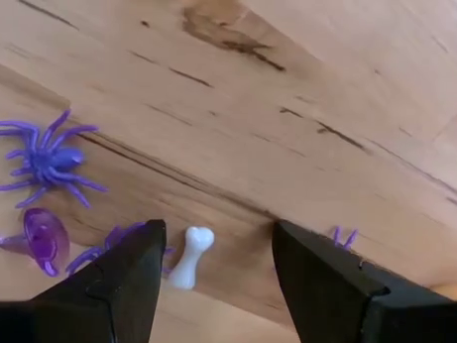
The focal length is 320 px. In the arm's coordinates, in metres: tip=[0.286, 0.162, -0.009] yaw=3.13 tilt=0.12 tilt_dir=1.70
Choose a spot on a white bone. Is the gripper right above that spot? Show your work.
White bone: at (191, 257)
Spot straight below the gripper: (221, 232)
Offset right in the picture ≈ -0.010 m
Offset up in the picture ≈ -0.008 m
Picture right, in the arm's axes = (cos(yaw), sin(yaw)) = (cos(3.13), sin(3.13)) = (-1.000, 0.012)
Picture up, in the arm's axes = (-sin(yaw), cos(yaw)) = (-0.012, -1.000)
Move = offset right × picture right + offset up × picture up = -0.010 × (-1.000, 0.012) + (-0.008) × (-0.012, -1.000) = (0.010, 0.008) m
New position = tip + move = (0.286, 0.162) + (0.010, 0.008) = (0.296, 0.170) m
Length of the move = √(0.010² + 0.008²) = 0.013 m
Lined up (within 0.02 m)? 0.013 < 0.02, so yes
